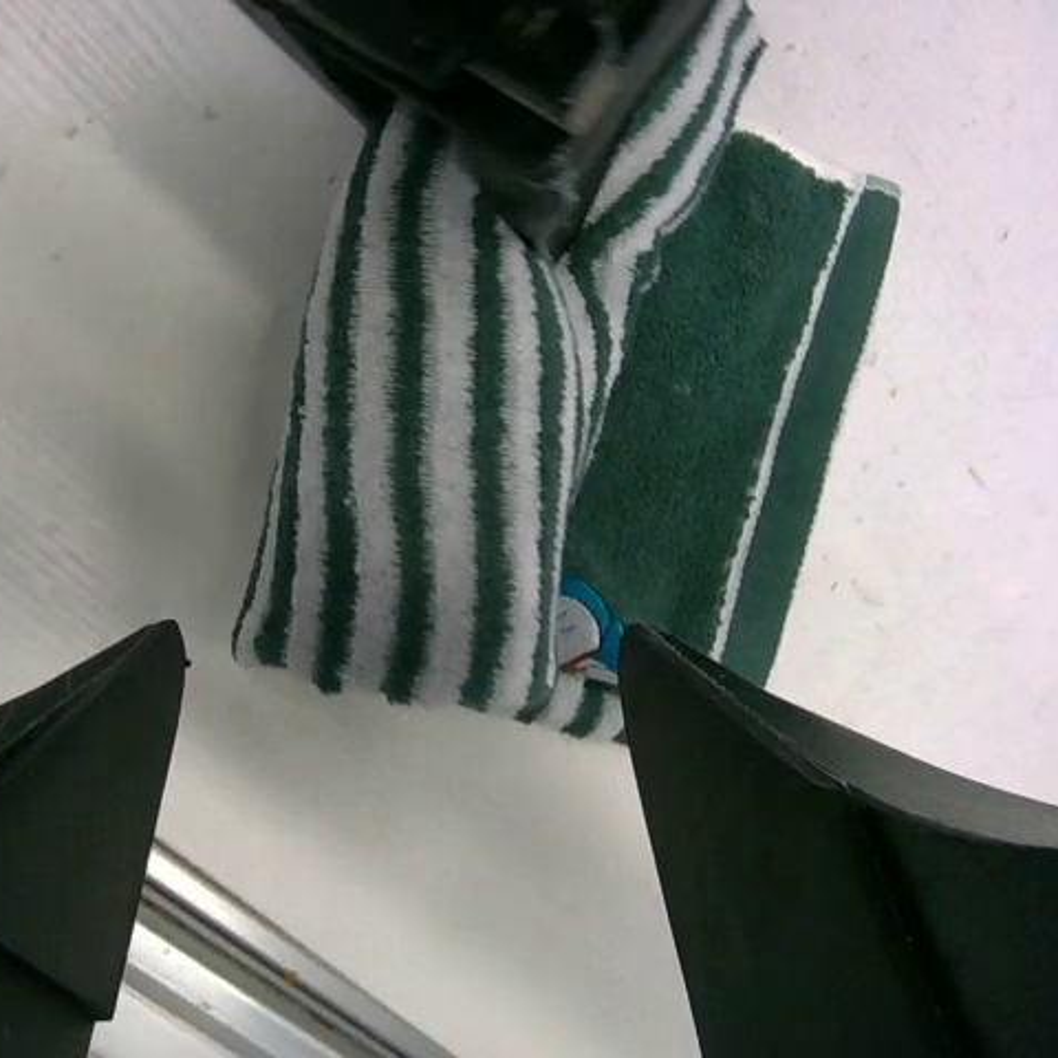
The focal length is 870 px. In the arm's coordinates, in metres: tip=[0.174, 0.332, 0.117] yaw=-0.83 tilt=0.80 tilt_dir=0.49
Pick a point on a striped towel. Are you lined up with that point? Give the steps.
Striped towel: pixel (461, 358)
Going straight down, the gripper lands at: (349, 599)
Offset right in the image ≈ 0.021 m
Offset up in the image ≈ 0.053 m
Image right, in the arm's axes = (cos(yaw), sin(yaw)) = (cos(-0.83), sin(-0.83)) = (0.675, -0.738)
Image up, in the arm's axes = (-sin(yaw), cos(yaw)) = (0.738, 0.675)
Move = offset right × image right + offset up × image up = 0.021 × (0.675, -0.738) + 0.053 × (0.738, 0.675) = (0.053, 0.020) m
Goal = tip + move = (0.174, 0.332) + (0.053, 0.020) = (0.227, 0.352) m
Length of the move = √(0.053² + 0.020²) = 0.057 m
Lined up (within 0.02 m)? 0.057 ≥ 0.02, so no
